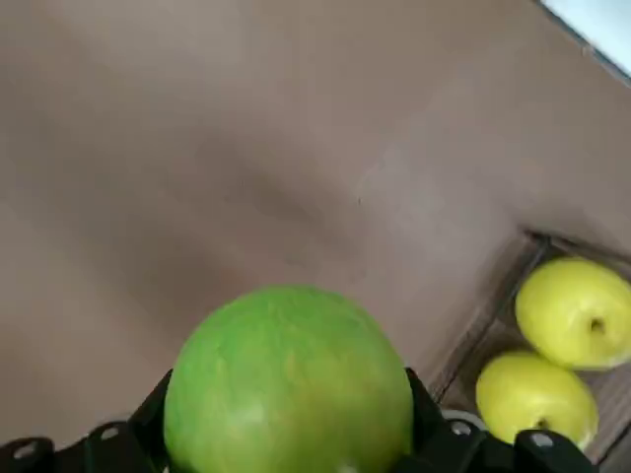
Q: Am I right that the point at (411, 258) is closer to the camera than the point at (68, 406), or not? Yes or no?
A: Yes.
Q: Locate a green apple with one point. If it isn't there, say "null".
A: (288, 378)
